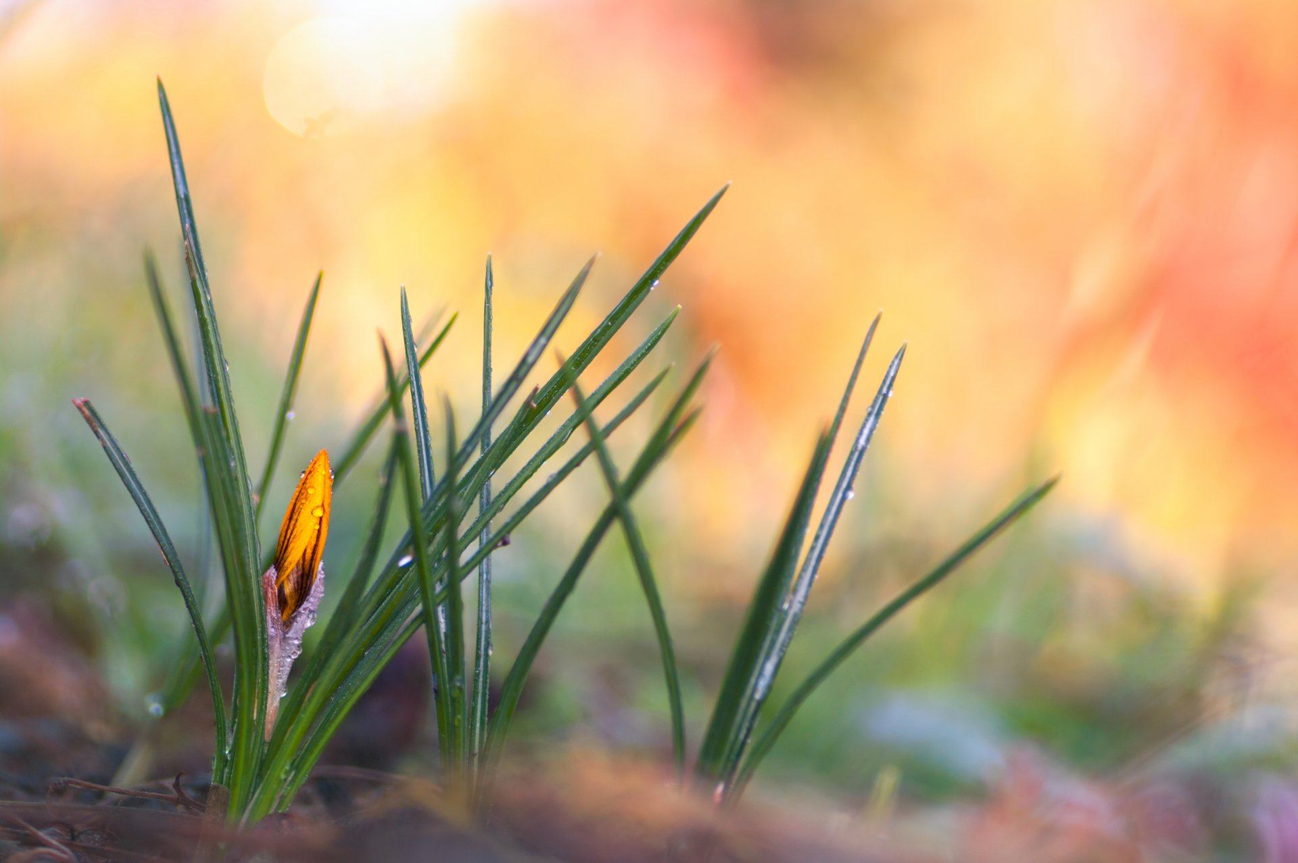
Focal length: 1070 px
Q: How far does the wet grass blade at (231,496) extend at its longest, in cm? Just the number.
A: 10.7
Q: Camera-to-wet grass blade at (231,496) range, in cm? Just the number.
A: 15.1
